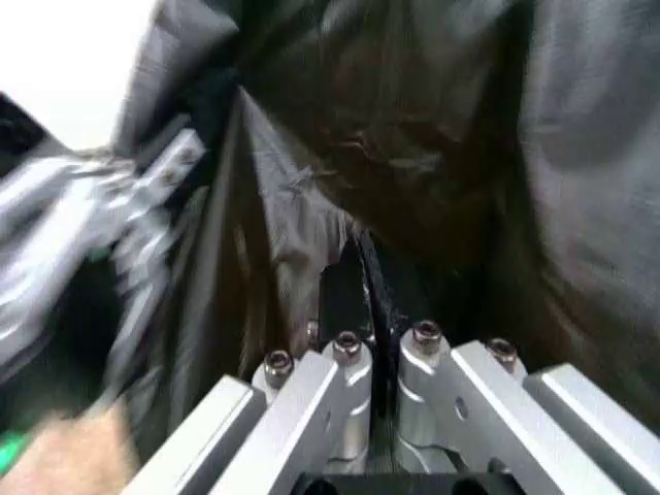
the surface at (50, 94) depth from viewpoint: 26.0 inches
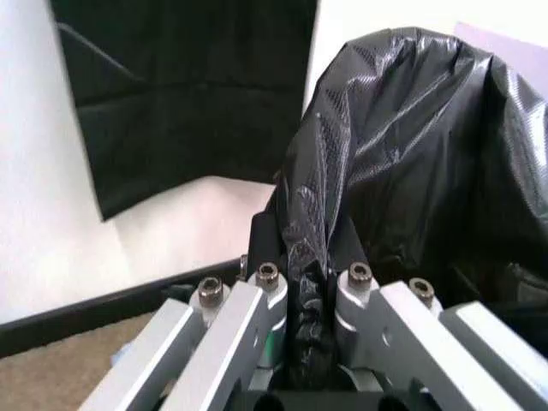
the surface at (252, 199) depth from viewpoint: 20.5 inches
